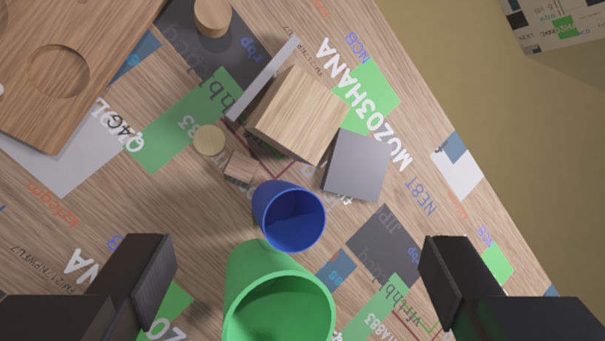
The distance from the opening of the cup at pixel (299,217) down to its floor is 64 mm.
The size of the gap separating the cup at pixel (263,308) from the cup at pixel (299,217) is 4 mm.
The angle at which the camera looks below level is 70 deg.
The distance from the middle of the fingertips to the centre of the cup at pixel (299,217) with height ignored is 41 mm.
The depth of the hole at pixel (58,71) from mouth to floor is 6 mm.
